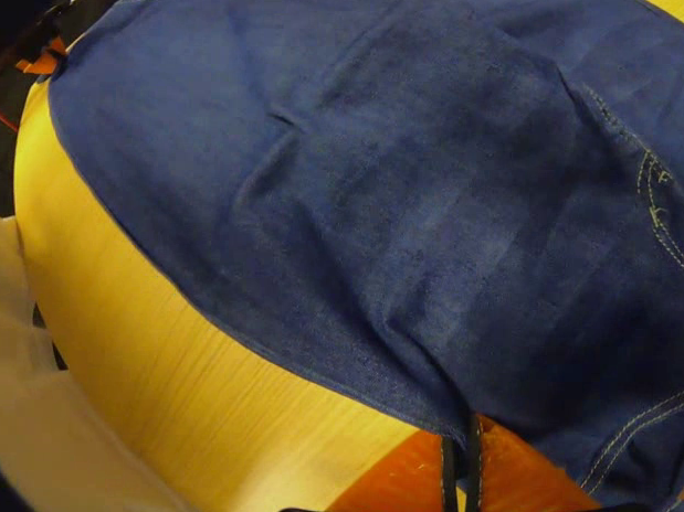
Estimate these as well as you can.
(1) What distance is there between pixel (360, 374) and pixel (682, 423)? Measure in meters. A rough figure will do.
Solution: 0.15 m
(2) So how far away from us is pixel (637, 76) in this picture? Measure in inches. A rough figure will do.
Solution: 5 in
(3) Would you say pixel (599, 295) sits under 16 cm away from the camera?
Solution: Yes
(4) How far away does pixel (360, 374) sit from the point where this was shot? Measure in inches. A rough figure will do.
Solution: 5 in
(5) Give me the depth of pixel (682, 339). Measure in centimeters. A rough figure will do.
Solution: 9 cm
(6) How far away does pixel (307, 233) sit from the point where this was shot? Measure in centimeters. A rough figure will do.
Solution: 16 cm
